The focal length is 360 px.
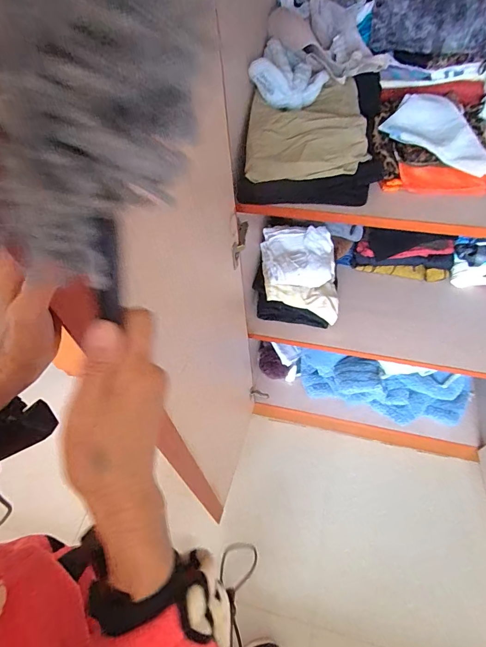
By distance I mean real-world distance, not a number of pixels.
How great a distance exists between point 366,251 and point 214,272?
1.716 ft

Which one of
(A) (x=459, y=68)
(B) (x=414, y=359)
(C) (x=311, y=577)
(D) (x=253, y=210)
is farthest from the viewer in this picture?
(C) (x=311, y=577)

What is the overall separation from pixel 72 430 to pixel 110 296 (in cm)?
7.9

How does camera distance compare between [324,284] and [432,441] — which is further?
[432,441]

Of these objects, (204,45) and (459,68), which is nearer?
(204,45)

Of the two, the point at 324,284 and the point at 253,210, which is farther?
the point at 324,284

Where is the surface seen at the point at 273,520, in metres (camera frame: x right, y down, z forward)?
(0.119, 0.763, 1.401)

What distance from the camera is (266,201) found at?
0.678m

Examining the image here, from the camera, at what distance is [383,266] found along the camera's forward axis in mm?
1140

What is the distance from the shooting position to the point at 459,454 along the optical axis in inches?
52.04

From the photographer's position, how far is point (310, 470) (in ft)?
4.718

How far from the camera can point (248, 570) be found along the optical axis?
0.710 m

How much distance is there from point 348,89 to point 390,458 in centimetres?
123.7

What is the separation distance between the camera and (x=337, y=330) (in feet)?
3.423

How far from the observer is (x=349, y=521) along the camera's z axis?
1345 millimetres

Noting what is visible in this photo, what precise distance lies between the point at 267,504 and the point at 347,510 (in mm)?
305

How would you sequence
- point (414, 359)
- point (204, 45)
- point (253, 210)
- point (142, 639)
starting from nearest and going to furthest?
point (142, 639), point (204, 45), point (253, 210), point (414, 359)

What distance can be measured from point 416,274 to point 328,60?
2.154ft

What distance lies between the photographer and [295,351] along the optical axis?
1353 mm

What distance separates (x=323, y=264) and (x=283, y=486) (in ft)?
3.003

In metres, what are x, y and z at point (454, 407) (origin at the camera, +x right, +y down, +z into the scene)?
(0.754, 0.300, 1.287)

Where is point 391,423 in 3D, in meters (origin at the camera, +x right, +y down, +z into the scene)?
(0.545, 0.368, 1.322)

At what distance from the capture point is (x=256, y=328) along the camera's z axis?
3.513 feet
